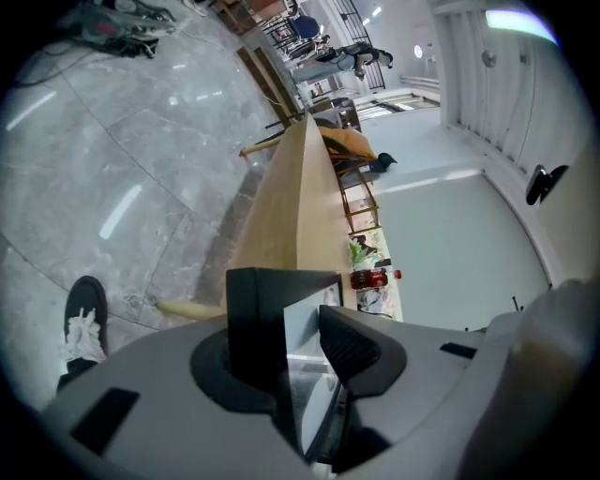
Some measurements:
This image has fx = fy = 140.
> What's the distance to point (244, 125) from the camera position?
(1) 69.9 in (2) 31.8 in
(2)
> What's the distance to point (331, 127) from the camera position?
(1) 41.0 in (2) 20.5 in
(1)
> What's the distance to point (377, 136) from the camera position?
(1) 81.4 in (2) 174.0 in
(1)
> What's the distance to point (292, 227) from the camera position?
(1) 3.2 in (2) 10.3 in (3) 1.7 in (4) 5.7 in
(4)
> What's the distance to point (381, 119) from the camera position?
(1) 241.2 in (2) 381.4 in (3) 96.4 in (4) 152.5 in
(3)
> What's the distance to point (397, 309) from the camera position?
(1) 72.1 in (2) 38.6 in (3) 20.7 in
(2)
